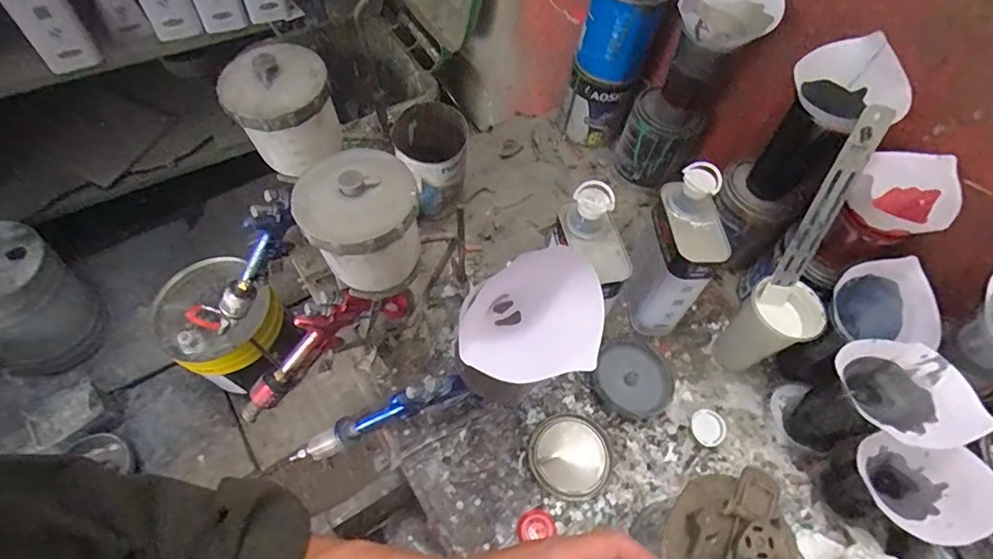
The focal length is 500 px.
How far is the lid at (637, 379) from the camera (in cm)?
65.1
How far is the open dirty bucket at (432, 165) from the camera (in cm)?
74.9
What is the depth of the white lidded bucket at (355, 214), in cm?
45.8
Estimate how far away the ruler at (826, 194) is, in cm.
54.8
